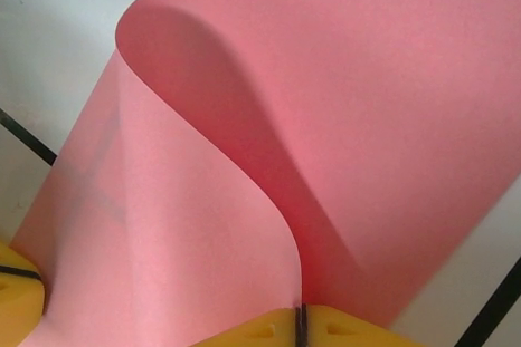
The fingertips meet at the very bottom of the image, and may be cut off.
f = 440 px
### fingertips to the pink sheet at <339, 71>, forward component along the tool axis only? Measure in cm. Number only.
2.5

